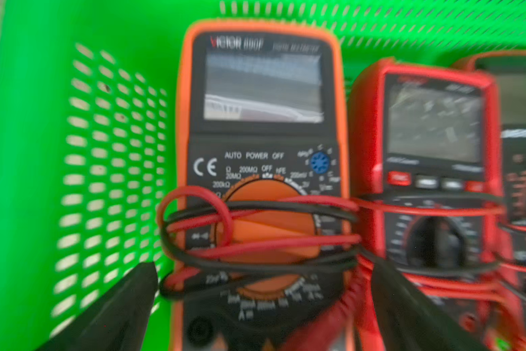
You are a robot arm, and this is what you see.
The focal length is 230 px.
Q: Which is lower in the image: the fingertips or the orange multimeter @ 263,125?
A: the fingertips
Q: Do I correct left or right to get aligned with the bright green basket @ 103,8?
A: left
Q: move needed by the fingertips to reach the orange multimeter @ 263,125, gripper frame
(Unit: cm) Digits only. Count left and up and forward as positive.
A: [+0.2, +4.9, +3.5]
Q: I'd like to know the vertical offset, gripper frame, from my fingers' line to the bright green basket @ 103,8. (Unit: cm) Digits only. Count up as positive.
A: +9.4
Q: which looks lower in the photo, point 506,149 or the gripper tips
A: the gripper tips
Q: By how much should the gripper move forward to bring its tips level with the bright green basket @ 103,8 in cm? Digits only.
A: 5.3
